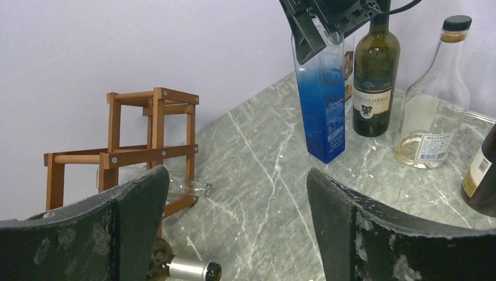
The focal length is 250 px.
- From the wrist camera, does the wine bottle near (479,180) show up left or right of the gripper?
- right
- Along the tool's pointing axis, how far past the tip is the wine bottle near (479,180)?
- 0.107 m
